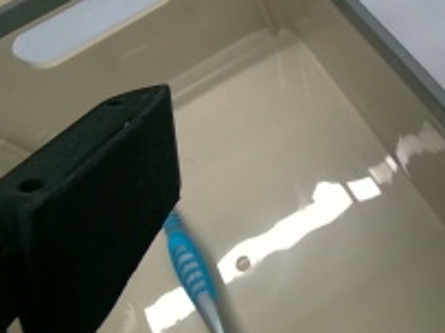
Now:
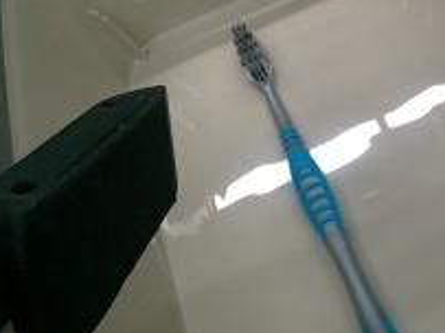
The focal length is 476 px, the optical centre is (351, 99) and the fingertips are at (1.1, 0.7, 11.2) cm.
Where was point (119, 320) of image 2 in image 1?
out of view
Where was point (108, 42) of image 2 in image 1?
[8, 160]
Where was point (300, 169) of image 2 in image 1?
[177, 248]
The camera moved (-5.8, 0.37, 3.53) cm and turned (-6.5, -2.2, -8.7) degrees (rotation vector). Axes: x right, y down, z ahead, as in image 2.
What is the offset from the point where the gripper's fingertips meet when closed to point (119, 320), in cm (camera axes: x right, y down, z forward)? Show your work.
In image 1: out of view, so can't triangulate
Estimated depth ≈ 16.2 cm
Right of the camera = (x − centre x) × depth ÷ focal length = (119 − 351) × 16.2 ÷ 476 = -7.9 cm
Down from the camera = (y − centre y) × depth ÷ focal length = (320 − 99) × 16.2 ÷ 476 = 7.5 cm
Offset = (right, down, depth) − fingertips = (-7.9, 7.5, 16.2) − (1.1, 0.7, 11.2) = (-9.0, 6.8, 5.0) cm
Between the fingers? no
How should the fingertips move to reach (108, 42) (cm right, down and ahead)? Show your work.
In image 1: (8, 160)
Lens distortion: small
Corrected for the turn = (8, 160) rotated by (6.5, 2.2, 8.7) degrees = (35, 55)
Disparity in x = 35 − 108 = -73 px
Pixels from centre = 35 − 351 = -316 px
Depth = (focal length × move right − pixels from centre × move ahead) ÷ disparity = (476 × (-5.8) − (-316) × 3.53) ÷ (-73) = (-2760.8 − (-1115.48)) ÷ (-73) = -1645.32 ÷ (-73) = 22.5 cm
Right of the camera = (x − centre x) × depth ÷ focal length = (108 − 351) × 22.5 ÷ 476 = -11.5 cm
Down from the camera = (y − centre y) × depth ÷ focal length = (42 − 99) × 22.5 ÷ 476 = -2.7 cm
Offset = (right, down, depth) − fingertips = (-11.5, -2.7, 22.5) − (1.1, 0.7, 11.2) = (-12.6, -3.4, 11.3) cm
Between the fingers? no
